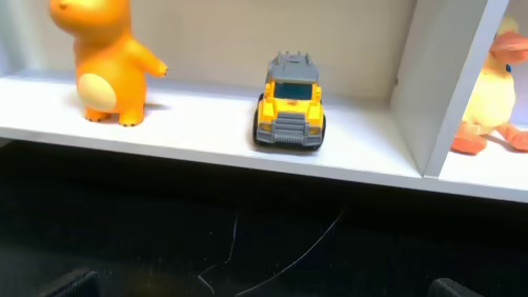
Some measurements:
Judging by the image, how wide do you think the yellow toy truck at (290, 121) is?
5.3 centimeters

